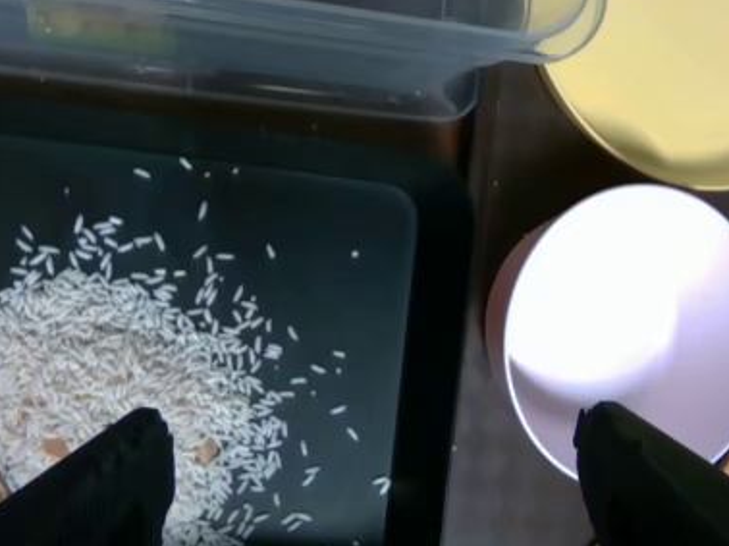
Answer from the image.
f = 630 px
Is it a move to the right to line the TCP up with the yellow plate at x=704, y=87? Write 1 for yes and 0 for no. 1
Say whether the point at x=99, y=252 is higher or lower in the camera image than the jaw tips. higher
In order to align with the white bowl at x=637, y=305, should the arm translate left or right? right
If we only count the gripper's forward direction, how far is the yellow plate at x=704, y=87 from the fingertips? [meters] 0.229 meters
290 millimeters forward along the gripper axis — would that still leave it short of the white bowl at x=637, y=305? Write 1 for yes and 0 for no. 0
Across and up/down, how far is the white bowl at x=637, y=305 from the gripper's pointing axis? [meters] 0.124 meters right, 0.091 meters down
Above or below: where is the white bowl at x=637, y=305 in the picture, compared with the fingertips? above
